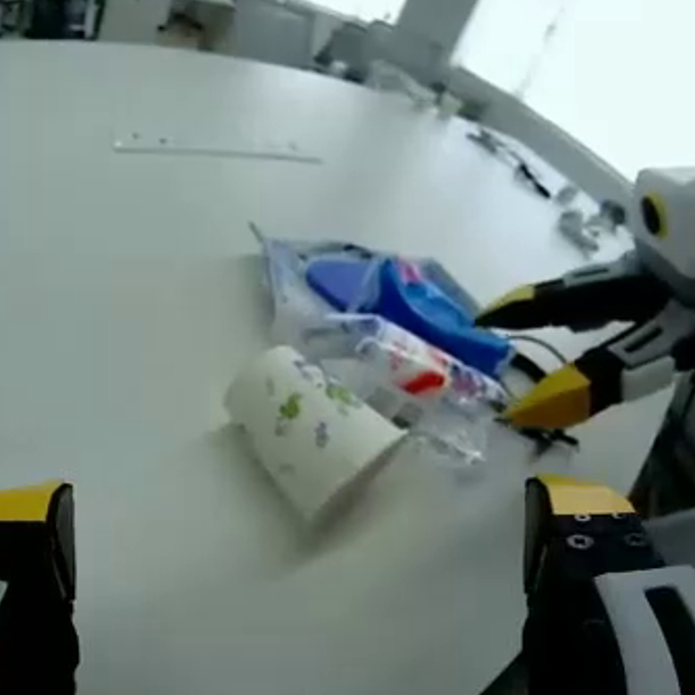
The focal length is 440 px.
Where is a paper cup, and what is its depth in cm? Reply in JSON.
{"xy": [318, 440], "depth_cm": 19.4}
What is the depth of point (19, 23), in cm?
210.7
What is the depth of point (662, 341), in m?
0.164
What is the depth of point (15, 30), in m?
2.142
